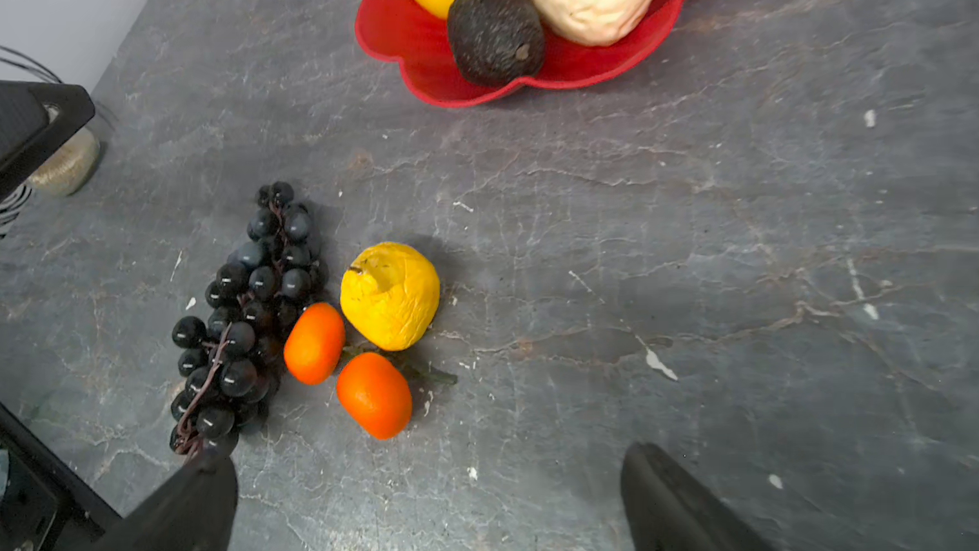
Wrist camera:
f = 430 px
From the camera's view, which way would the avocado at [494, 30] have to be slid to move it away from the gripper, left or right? right
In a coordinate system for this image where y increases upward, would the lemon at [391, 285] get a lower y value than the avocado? yes
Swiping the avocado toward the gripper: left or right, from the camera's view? left
